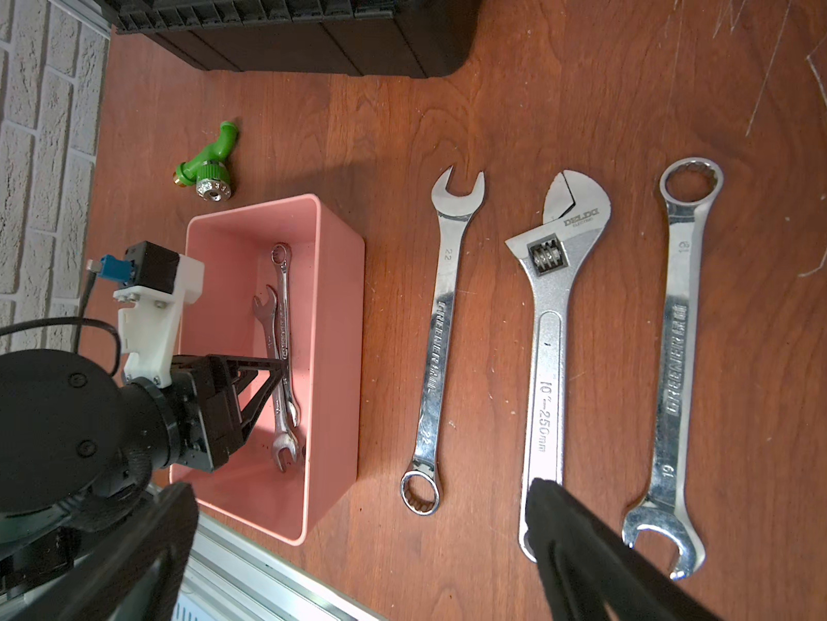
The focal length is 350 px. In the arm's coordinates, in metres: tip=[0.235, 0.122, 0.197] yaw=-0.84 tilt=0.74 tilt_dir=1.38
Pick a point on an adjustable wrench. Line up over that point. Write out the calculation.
Adjustable wrench: pixel (550, 251)
Spot straight below the gripper: (491, 406)
Error right in the image ~ 0.043 m
Error up in the image ~ 0.102 m
Image right, in the arm's axes = (cos(yaw), sin(yaw)) = (cos(-0.84), sin(-0.84)) = (0.667, -0.745)
Image up, in the arm's axes = (-sin(yaw), cos(yaw)) = (0.745, 0.667)
Move = error right * image right + error up * image up = 0.043 * (0.667, -0.745) + 0.102 * (0.745, 0.667) = (0.105, 0.036) m
Goal = tip + move = (0.235, 0.122) + (0.105, 0.036) = (0.340, 0.158) m
Length of the move = sqrt(0.105**2 + 0.036**2) = 0.111 m
Lined up before the move (within 0.02 m)? 0.111 >= 0.02, so no
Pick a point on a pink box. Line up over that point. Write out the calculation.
Pink box: pixel (278, 501)
Spot straight below the gripper: (491, 406)
Error right in the image ~ -0.161 m
Error up in the image ~ -0.078 m
Image right, in the arm's axes = (cos(yaw), sin(yaw)) = (cos(-0.84), sin(-0.84)) = (0.667, -0.745)
Image up, in the arm's axes = (-sin(yaw), cos(yaw)) = (0.745, 0.667)
Move = error right * image right + error up * image up = -0.161 * (0.667, -0.745) + (-0.078) * (0.745, 0.667) = (-0.165, 0.068) m
Goal = tip + move = (0.235, 0.122) + (-0.165, 0.068) = (0.070, 0.190) m
Length of the move = sqrt((-0.165)**2 + 0.068**2) = 0.178 m
Lined up before the move (within 0.02 m)? 0.178 >= 0.02, so no
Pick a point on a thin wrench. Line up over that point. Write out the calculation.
Thin wrench: pixel (264, 311)
Spot straight below the gripper: (491, 406)
Error right in the image ~ -0.231 m
Error up in the image ~ 0.074 m
Image right, in the arm's axes = (cos(yaw), sin(yaw)) = (cos(-0.84), sin(-0.84)) = (0.667, -0.745)
Image up, in the arm's axes = (-sin(yaw), cos(yaw)) = (0.745, 0.667)
Move = error right * image right + error up * image up = -0.231 * (0.667, -0.745) + 0.074 * (0.745, 0.667) = (-0.099, 0.221) m
Goal = tip + move = (0.235, 0.122) + (-0.099, 0.221) = (0.136, 0.343) m
Length of the move = sqrt((-0.099)**2 + 0.221**2) = 0.242 m
Lined up before the move (within 0.02 m)? 0.242 >= 0.02, so no
